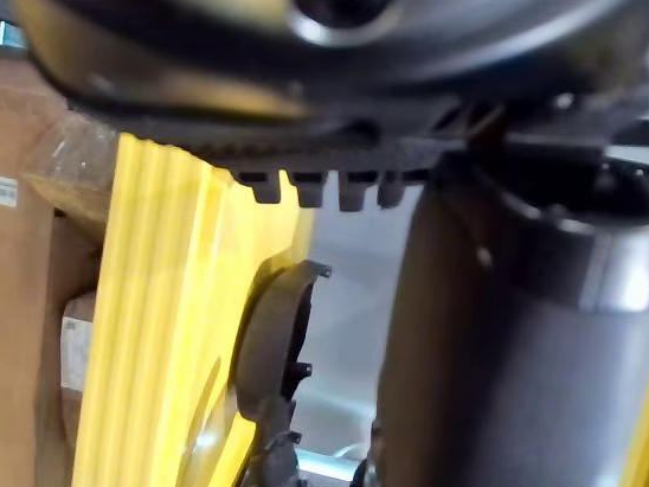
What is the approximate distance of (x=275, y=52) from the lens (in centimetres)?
4.5

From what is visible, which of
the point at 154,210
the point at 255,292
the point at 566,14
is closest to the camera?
the point at 566,14

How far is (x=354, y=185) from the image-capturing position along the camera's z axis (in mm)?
96

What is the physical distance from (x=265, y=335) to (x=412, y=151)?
0.856 feet

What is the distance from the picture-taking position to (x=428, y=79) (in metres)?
0.05

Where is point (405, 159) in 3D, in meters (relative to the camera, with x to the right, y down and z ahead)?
(0.015, -0.016, 0.066)

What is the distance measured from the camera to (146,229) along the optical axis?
0.17 m

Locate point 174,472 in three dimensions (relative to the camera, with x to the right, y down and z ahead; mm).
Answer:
(-89, 136, 210)

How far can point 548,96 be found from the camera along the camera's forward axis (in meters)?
0.05

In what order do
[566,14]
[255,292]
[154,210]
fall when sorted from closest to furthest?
[566,14] → [154,210] → [255,292]

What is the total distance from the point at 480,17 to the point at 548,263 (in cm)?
3.0

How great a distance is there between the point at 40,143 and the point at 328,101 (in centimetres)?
41.1

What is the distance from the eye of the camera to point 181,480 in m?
0.22

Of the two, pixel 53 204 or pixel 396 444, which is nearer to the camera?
pixel 396 444

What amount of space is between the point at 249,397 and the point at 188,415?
0.10 meters

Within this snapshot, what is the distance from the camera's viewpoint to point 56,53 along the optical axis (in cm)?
4.8

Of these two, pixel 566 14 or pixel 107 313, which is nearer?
pixel 566 14

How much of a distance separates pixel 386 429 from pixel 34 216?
16.67 inches

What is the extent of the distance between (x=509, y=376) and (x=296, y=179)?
0.229 feet

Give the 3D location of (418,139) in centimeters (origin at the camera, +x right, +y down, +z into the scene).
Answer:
(1.5, -1.6, 5.6)

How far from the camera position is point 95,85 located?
4.9cm

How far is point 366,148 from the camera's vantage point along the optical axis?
2.41 inches

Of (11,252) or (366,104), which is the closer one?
(366,104)
